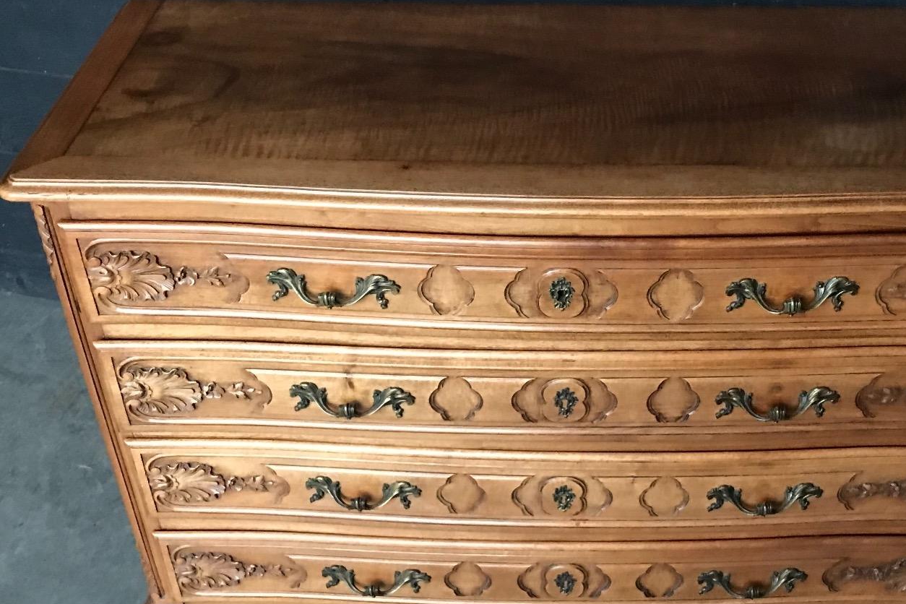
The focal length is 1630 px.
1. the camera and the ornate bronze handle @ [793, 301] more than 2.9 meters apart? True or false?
false
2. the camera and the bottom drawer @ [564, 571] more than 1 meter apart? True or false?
true
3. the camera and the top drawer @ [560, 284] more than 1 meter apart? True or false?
true
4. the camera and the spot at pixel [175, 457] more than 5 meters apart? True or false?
false
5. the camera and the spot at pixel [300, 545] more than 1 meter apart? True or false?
true
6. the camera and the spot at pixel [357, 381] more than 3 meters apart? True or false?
false
